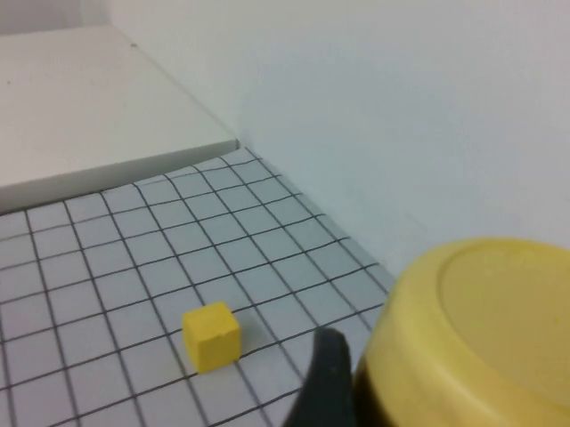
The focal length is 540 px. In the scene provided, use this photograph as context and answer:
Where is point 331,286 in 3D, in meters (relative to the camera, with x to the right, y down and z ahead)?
(0.052, 0.065, 0.523)

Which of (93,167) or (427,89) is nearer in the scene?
(427,89)

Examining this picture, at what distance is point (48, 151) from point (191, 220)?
0.868ft

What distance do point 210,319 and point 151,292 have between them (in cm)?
10.2

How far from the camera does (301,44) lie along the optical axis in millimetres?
583

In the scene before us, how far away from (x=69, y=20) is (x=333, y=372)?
4.638 ft

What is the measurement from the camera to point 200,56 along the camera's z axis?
82.8 cm

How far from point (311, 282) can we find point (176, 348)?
0.485ft

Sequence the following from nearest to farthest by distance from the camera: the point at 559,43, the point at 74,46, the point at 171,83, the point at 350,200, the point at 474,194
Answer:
1. the point at 559,43
2. the point at 474,194
3. the point at 350,200
4. the point at 171,83
5. the point at 74,46

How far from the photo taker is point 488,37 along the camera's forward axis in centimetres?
37.9

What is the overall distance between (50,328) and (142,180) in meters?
0.315

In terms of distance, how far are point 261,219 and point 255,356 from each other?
204 mm

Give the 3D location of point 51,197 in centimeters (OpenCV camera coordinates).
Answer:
(-28.6, -3.0, 68.4)

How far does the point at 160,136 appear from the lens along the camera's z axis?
792mm

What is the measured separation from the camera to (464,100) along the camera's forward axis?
0.412 m

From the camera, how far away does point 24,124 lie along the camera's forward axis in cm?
79.9

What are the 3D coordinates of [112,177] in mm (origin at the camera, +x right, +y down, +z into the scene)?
(-220, -57, 717)

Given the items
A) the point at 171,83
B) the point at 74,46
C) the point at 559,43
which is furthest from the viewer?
the point at 74,46

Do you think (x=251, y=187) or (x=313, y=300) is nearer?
(x=313, y=300)

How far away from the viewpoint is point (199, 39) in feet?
2.673

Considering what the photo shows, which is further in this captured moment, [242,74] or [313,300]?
[242,74]

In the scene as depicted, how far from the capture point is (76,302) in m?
0.489

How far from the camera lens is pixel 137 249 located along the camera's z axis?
55.8 centimetres
